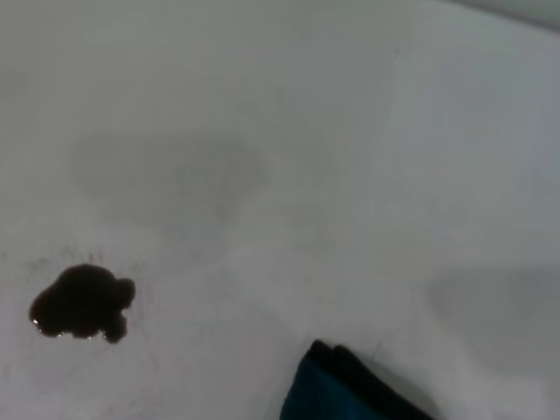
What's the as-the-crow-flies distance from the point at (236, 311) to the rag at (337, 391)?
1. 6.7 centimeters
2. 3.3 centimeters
1.
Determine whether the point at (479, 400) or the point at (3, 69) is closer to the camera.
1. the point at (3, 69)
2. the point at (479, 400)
2.
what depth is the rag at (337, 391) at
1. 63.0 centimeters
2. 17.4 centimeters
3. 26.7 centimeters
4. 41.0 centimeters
3.
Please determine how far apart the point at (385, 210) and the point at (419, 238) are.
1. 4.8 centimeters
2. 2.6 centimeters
2.
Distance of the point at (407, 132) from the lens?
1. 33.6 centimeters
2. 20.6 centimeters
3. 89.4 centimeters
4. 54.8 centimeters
1.
